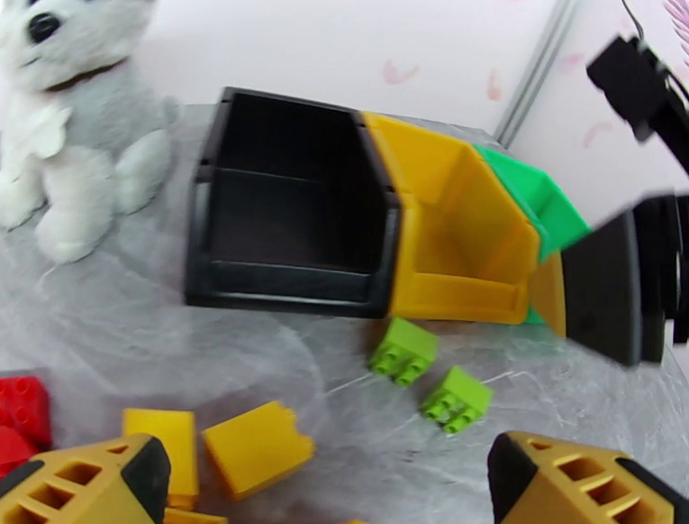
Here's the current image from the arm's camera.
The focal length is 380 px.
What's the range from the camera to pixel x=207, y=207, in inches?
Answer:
Close to 7.5 inches.
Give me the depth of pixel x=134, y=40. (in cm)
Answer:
I'd say 16.7 centimeters.
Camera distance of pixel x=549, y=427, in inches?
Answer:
Estimated at 9.3 inches.
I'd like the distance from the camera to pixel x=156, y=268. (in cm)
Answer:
22.9 centimeters from the camera.
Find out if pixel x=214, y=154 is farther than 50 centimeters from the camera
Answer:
Nope
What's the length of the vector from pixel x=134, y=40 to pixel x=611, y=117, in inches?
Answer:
Around 27.5 inches, point to point.
